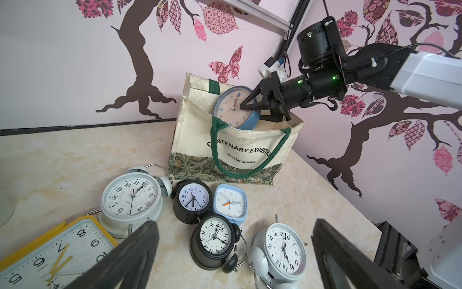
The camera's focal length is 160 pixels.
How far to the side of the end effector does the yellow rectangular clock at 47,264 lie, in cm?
I'd say 28.9 cm to the left.
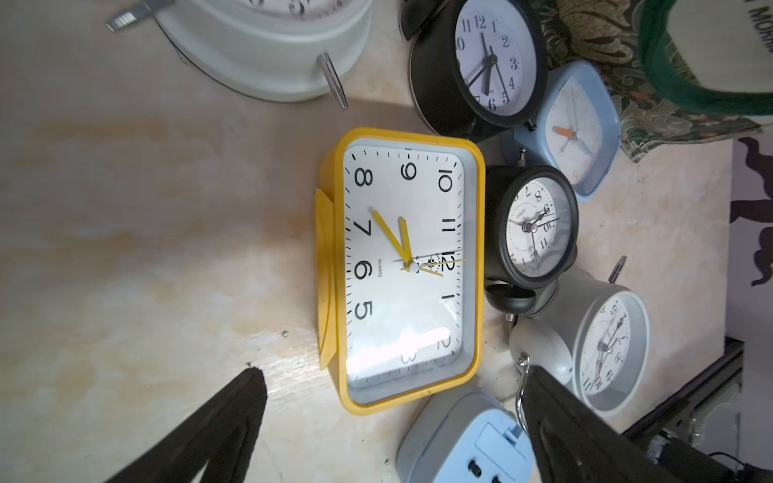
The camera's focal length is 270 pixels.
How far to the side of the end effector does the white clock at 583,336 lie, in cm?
I'd say 14.5 cm to the right.
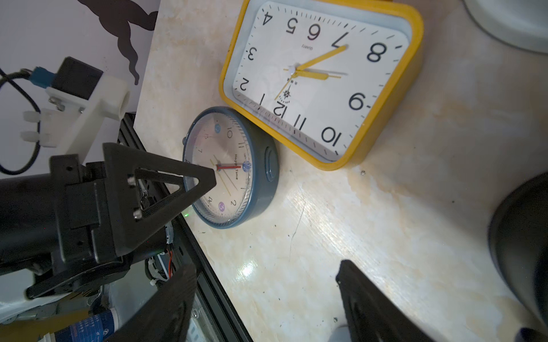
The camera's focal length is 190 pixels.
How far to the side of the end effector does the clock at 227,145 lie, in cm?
I'd say 4.4 cm to the left.
